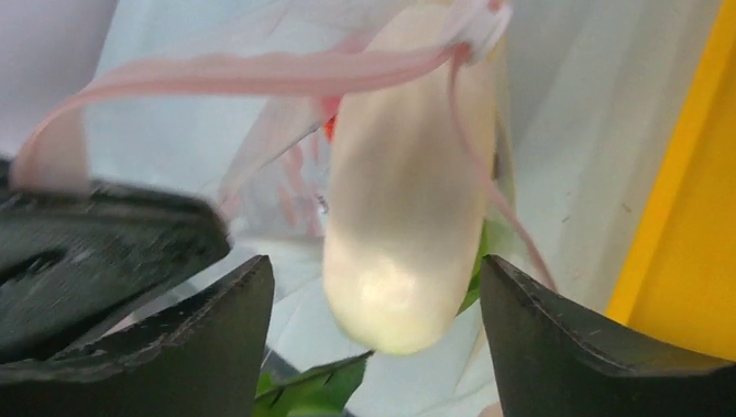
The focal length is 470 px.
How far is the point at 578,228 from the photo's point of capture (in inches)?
12.31

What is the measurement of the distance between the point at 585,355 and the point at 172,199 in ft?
0.326

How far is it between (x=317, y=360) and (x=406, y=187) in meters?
0.282

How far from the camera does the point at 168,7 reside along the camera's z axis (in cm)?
49.2

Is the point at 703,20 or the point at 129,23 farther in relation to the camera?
the point at 129,23

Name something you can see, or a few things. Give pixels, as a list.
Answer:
- zipper [238, 68]

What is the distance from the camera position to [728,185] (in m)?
0.273

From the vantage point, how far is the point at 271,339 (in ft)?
1.396

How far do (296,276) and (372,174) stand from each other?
26.6 centimetres

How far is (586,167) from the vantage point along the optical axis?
0.311m

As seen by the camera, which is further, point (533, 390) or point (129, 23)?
point (129, 23)

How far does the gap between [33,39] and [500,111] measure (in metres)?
0.514

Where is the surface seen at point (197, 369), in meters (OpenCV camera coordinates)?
(-0.031, 0.029, 0.086)

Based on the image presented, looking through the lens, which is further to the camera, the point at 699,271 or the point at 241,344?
the point at 699,271

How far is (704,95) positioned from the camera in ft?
0.758

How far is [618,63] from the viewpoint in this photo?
0.994ft

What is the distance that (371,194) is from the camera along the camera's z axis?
0.544 feet

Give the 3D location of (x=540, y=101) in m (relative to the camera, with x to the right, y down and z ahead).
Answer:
(0.120, -0.074, 0.325)
